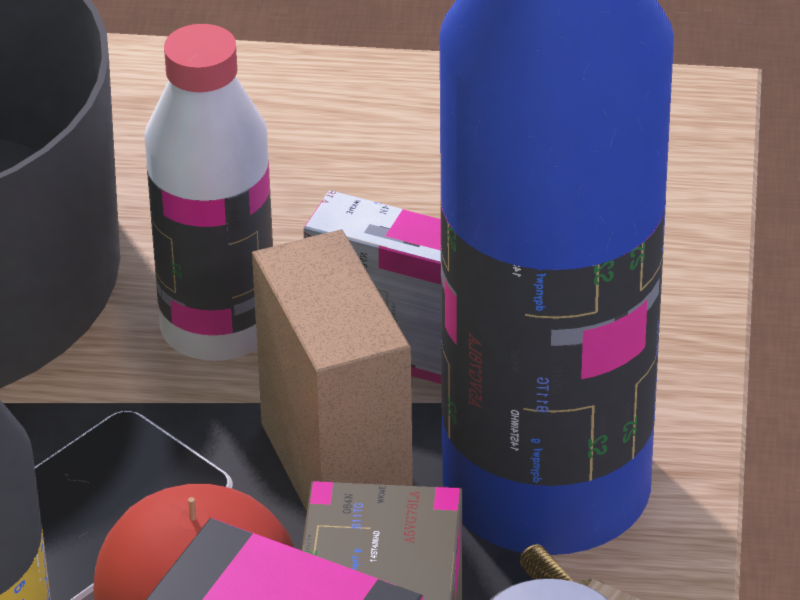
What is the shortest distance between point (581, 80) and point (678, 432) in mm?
256

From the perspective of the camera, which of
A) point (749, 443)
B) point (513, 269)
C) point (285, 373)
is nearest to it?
point (513, 269)

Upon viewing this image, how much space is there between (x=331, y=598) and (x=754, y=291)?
165.1 centimetres

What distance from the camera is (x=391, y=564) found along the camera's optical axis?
1.267m

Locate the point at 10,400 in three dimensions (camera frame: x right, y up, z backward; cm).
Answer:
(-16.9, -4.4, -144.5)

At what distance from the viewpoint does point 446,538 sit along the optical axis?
4.190ft

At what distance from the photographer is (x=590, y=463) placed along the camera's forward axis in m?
1.339

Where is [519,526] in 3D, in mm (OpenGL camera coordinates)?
(49, -93, -1362)

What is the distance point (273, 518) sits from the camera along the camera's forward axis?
4.269ft

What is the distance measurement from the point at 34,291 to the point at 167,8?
64.80 inches

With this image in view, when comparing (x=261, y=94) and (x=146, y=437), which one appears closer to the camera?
(x=146, y=437)

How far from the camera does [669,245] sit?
4.978 feet

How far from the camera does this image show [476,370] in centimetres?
131.8

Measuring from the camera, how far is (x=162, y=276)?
4.743 ft

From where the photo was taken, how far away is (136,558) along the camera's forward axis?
127.6cm

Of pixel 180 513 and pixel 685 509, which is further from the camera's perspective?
pixel 685 509

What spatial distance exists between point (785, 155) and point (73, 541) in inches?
62.94

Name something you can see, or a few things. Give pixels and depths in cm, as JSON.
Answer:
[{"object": "box", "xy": [331, 367], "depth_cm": 131.2}]
